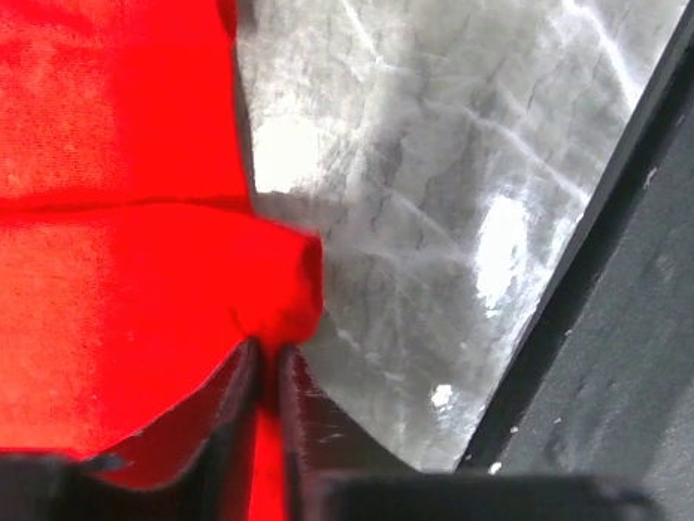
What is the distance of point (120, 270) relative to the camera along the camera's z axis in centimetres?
14.5

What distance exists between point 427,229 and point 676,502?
0.09 metres

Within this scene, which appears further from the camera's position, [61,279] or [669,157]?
[61,279]

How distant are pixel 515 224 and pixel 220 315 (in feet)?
0.24

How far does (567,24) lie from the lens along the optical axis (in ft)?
0.40

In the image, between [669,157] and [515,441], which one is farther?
[515,441]

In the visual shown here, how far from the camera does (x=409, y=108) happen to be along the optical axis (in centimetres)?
13.0

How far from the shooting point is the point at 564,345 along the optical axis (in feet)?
0.46

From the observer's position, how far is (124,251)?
14.3 centimetres

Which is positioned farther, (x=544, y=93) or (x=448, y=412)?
(x=448, y=412)

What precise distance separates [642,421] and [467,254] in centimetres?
5.7

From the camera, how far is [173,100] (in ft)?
0.44

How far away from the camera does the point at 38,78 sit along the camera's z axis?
0.446ft

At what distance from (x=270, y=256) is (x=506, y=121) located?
0.195 ft

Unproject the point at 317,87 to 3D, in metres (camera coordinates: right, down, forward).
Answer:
(-0.007, -0.038, 0.131)

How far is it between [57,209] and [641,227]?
5.45 inches

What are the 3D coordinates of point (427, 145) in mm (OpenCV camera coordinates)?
(17, -25, 132)

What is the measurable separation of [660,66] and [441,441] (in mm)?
98

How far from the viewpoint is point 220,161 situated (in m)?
0.14

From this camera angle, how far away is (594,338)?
13.8 centimetres

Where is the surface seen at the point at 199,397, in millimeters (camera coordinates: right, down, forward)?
(-26, 24, 101)
